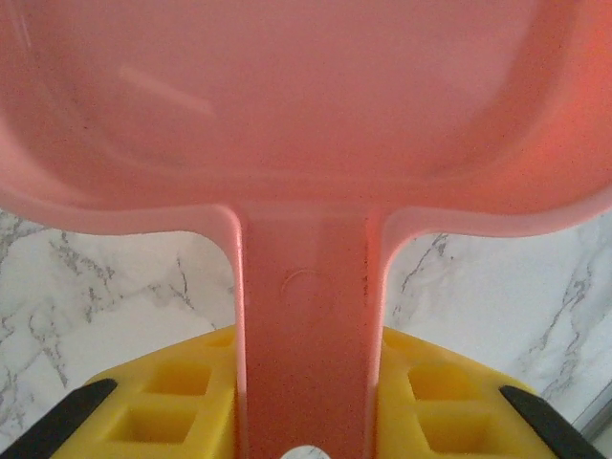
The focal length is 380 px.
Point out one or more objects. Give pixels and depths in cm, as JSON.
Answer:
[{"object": "pink dustpan", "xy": [286, 115], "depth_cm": 9.1}, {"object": "table", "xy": [114, 287], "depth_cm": 11.1}]

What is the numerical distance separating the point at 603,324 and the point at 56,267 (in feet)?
0.61

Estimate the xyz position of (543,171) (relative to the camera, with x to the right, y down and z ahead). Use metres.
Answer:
(0.049, -0.012, 0.077)

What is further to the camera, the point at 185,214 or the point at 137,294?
the point at 137,294

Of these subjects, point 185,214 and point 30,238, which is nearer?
point 185,214

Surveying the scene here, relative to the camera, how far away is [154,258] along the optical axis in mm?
109

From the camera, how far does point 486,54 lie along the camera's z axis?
0.294ft

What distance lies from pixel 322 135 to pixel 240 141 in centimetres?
2.0

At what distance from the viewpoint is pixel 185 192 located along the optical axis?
0.279 ft

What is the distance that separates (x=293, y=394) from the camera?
0.229ft

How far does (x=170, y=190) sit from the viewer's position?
0.09 m

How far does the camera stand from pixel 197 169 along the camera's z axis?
9.1cm

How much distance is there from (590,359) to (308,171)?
0.454 feet

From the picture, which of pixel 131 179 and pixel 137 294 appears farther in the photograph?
pixel 137 294

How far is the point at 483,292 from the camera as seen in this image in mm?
126

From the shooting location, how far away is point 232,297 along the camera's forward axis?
0.383 ft

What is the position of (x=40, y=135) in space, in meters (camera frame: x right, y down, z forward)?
(-0.053, -0.019, 0.075)
